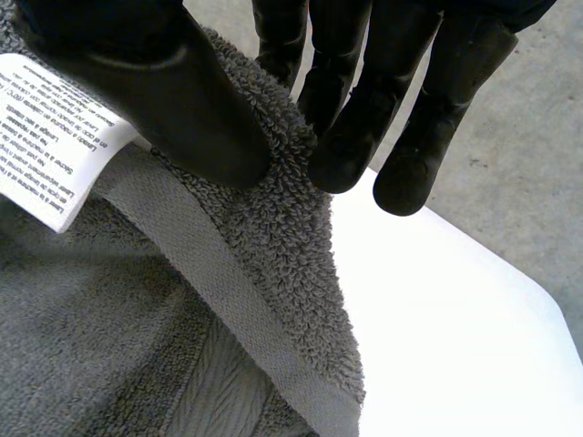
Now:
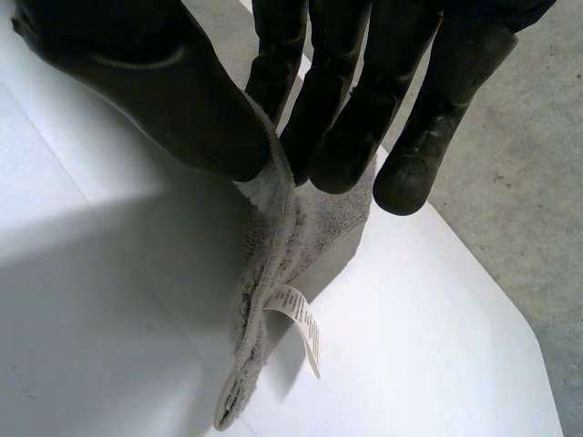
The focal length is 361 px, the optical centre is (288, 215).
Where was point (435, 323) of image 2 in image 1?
[434, 329]
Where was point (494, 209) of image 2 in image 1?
[479, 191]
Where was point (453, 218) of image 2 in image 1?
[444, 209]
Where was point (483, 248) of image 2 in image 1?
[480, 230]
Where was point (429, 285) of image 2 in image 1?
[423, 291]
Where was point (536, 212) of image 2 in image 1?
[519, 184]
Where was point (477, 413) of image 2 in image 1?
[490, 406]
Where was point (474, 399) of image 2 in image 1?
[484, 392]
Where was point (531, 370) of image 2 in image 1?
[552, 340]
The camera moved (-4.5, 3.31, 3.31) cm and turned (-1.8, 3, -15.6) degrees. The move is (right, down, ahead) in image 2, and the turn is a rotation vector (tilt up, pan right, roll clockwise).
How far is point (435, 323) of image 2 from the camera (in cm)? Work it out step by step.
Match in image 1: (434, 329)
Lens distortion: small
With the camera's turn undone = (434, 329) rotated by (1.8, -3, 15.6) degrees = (378, 346)
Disparity in x = 378 - 435 = -57 px
Pixels from centre = 378 - 288 = 90 px
Depth = (focal length * move right - pixels from centre * move ahead) / disparity = (361 * (-4.5) - 90 * 3.31) / (-57) = (-1624.5 - 297.9) / (-57) = -1922.4 / (-57) = 33.7 cm
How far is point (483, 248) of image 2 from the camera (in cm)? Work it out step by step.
Match in image 1: (480, 230)
Lens distortion: small
With the camera's turn undone = (480, 230) rotated by (1.8, -3, 15.6) degrees = (447, 266)
Disparity in x = 447 - 483 = -36 px
Pixels from centre = 447 - 288 = 159 px
Depth = (focal length * move right - pixels from centre * move ahead) / disparity = (361 * (-4.5) - 159 * 3.31) / (-36) = (-1624.5 - 526.29) / (-36) = -2150.79 / (-36) = 59.7 cm
